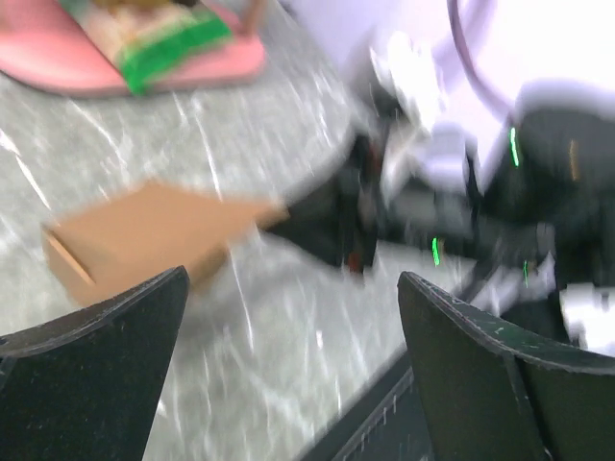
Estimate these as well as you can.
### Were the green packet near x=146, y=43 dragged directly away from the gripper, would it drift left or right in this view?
left

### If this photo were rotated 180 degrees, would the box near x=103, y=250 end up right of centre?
yes

